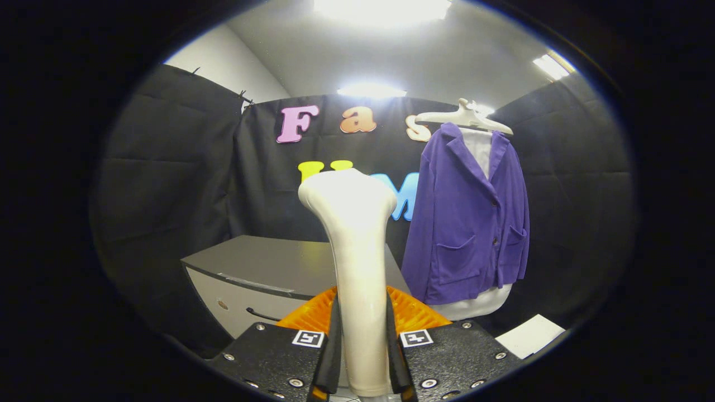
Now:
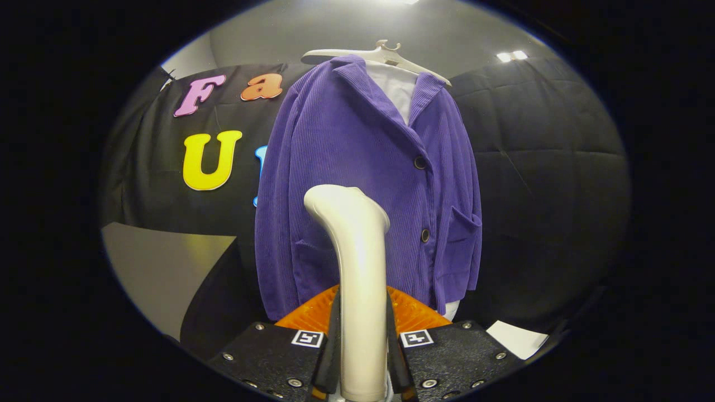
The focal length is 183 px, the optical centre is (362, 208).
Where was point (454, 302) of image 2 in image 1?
[509, 285]
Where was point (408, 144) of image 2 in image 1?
[488, 193]
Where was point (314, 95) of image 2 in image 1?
[440, 164]
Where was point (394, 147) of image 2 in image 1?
[481, 195]
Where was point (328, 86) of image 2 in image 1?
[446, 158]
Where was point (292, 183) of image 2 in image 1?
[438, 218]
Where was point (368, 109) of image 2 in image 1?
[469, 174]
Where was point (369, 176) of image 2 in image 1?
[471, 213]
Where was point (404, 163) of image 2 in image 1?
[486, 204]
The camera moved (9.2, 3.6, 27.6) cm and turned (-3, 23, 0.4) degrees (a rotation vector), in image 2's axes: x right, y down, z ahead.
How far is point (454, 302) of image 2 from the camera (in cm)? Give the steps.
Match in image 1: (509, 285)
Lens distortion: too large to triangulate
Estimated depth: about 31.8 cm
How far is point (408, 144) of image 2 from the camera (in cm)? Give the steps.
Match in image 1: (488, 193)
Lens distortion: too large to triangulate
Estimated depth: about 25.2 cm
